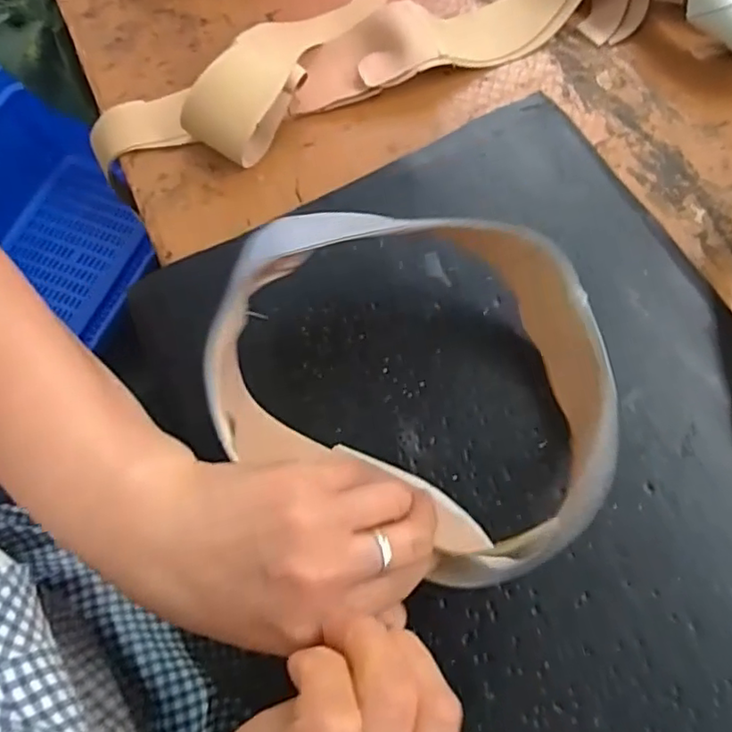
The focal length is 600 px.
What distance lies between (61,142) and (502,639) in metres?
1.273

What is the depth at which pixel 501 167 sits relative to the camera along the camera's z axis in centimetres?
38.2

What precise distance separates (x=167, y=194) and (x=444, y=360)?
22.8cm

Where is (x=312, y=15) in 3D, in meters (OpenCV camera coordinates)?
(-0.042, -0.284, 0.450)

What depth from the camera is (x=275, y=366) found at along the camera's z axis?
14.12 inches

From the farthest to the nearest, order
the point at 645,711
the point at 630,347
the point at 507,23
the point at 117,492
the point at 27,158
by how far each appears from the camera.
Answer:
the point at 27,158 > the point at 507,23 > the point at 630,347 > the point at 645,711 > the point at 117,492

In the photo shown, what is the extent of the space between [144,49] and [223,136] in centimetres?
12.8

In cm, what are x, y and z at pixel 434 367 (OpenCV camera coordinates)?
(4.2, -0.2, 34.9)

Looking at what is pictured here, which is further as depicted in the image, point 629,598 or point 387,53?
point 387,53

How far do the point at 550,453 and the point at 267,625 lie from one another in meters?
0.167

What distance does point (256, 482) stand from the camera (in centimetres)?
26.6

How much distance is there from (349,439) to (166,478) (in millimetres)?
104

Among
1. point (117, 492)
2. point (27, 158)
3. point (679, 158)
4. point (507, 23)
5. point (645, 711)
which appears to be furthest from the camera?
point (27, 158)

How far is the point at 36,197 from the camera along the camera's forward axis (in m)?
1.221

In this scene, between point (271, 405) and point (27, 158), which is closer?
point (271, 405)

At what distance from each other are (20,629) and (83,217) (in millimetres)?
1120

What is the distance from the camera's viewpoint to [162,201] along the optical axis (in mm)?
416

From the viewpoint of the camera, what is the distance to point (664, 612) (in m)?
0.304

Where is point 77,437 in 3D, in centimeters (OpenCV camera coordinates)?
(-12.2, 2.7, 27.6)

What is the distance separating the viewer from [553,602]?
31.2cm

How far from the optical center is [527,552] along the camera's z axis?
275mm

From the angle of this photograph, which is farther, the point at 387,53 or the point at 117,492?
the point at 387,53

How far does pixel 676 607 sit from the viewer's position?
11.94 inches
